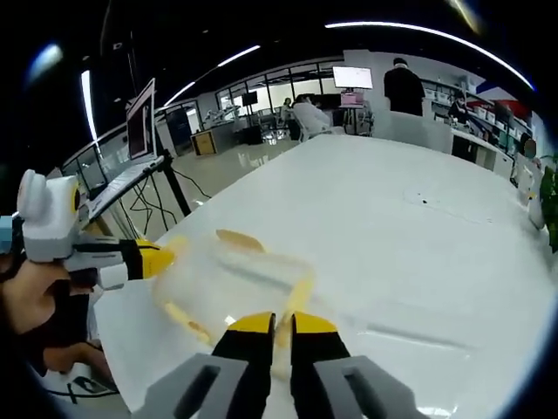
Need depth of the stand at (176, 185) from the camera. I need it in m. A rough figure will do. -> Around 0.61 m
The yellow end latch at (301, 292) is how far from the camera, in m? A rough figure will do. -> Around 0.21 m
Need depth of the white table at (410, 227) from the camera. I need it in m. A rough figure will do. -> Around 0.26 m
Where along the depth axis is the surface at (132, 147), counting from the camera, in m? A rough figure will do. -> Around 0.47 m
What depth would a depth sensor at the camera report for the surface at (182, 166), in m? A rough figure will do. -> Around 3.98 m
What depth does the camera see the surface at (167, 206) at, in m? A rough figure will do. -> Around 2.23 m
